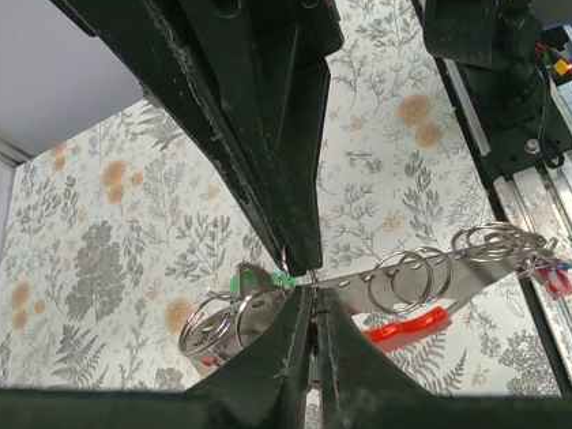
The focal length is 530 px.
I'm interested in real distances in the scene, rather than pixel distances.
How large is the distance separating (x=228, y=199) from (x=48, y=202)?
13.82 inches

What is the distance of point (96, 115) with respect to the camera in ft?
3.037

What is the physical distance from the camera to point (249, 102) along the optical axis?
0.145 meters

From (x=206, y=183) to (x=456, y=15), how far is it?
1.233 ft

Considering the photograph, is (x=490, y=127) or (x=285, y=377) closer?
(x=285, y=377)

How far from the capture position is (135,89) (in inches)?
35.41

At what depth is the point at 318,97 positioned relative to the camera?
187 mm

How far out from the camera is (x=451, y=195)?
516 mm

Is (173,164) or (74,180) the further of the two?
(74,180)

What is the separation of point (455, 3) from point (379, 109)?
0.617 feet

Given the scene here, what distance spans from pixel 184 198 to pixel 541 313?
0.451 metres

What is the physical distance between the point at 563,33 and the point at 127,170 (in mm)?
586

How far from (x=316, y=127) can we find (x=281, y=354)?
0.339 feet

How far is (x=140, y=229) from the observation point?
0.714m

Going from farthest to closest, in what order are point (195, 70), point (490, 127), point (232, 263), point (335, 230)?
point (232, 263)
point (335, 230)
point (490, 127)
point (195, 70)

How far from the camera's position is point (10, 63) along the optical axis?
32.36 inches

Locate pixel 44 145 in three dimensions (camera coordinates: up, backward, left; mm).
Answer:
(122, -968, 427)

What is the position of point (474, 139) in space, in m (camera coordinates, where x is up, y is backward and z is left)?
(0.077, -0.536, -0.194)

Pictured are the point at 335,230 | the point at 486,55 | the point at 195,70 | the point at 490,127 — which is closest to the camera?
the point at 195,70

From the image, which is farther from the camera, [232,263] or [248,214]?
[232,263]

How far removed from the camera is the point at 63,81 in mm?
859

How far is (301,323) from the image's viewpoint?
0.372ft

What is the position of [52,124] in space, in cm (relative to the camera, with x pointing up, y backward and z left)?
(15.3, -93.1, 39.7)
